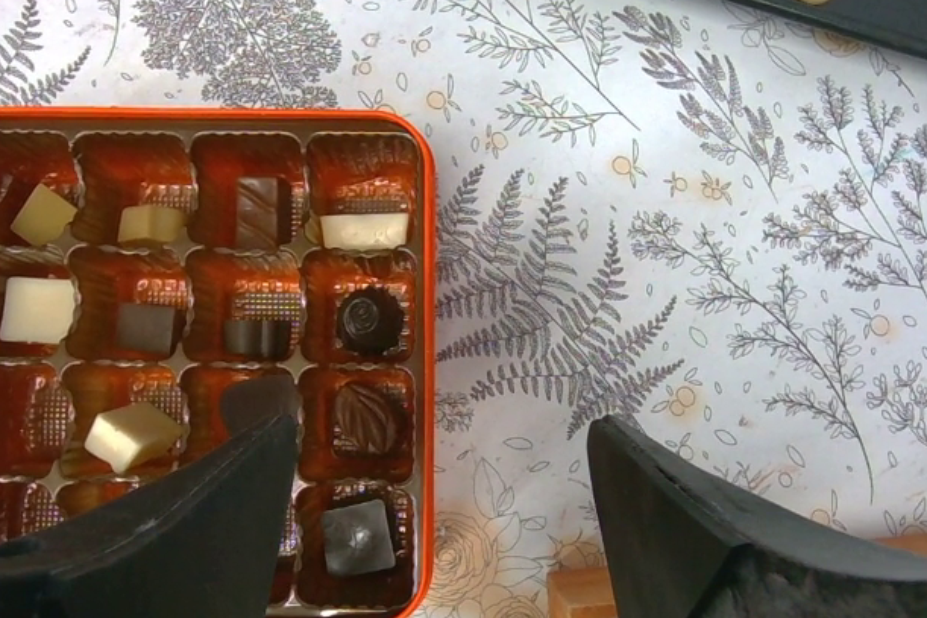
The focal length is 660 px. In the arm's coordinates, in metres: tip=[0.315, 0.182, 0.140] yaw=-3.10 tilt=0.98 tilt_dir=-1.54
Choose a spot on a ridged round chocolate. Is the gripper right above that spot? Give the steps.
Ridged round chocolate: pixel (369, 424)
Spot straight below the gripper: (441, 424)
Gap right in the picture ≈ -0.029 m
Gap up in the picture ≈ -0.001 m
Picture right, in the arm's axes = (cos(yaw), sin(yaw)) = (cos(-3.10), sin(-3.10)) = (-0.999, -0.042)
Picture up, in the arm's axes = (-sin(yaw), cos(yaw)) = (0.042, -0.999)
Move = gap right × picture right + gap up × picture up = -0.029 × (-0.999, -0.042) + (-0.001) × (0.042, -0.999) = (0.029, 0.002) m
New position = tip + move = (0.315, 0.182) + (0.029, 0.002) = (0.344, 0.184) m
Distance to move = √(0.029² + 0.002²) = 0.029 m
Lined up (within 0.02 m)? 0.029 ≥ 0.02, so no
